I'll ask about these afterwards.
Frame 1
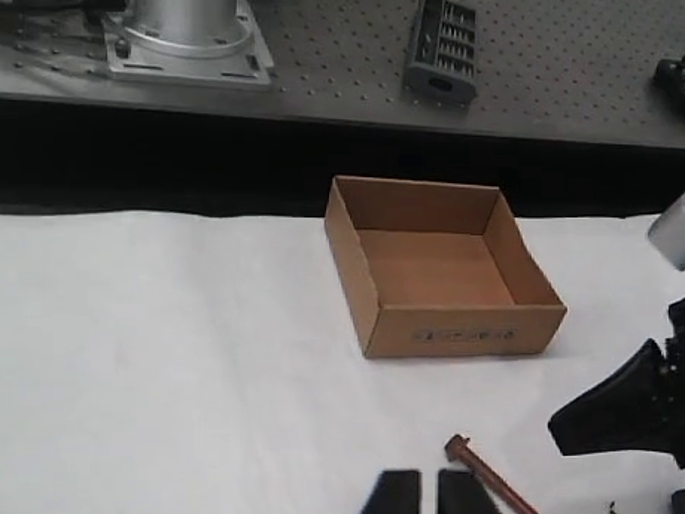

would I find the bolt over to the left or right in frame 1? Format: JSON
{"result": "right"}
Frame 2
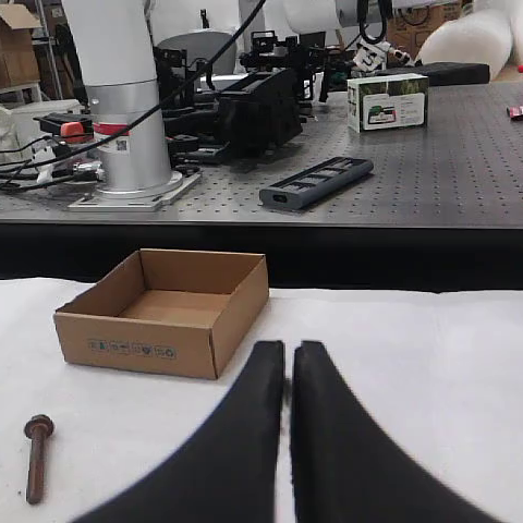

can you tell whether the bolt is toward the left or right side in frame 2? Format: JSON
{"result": "left"}
